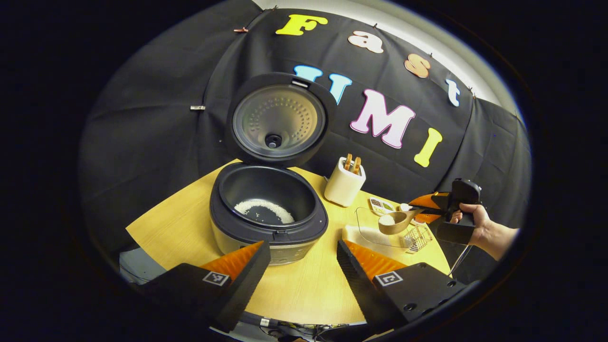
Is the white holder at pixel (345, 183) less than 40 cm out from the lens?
No.
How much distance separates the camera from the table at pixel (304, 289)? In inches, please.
Approximately 9.1 in.
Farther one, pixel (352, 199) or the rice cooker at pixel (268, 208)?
Pixel (352, 199).
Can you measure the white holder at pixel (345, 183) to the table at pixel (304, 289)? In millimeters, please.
Approximately 427 mm.
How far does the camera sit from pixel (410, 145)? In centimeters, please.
Approximately 76.2 cm.
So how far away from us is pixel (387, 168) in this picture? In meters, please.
Approximately 0.832 m.
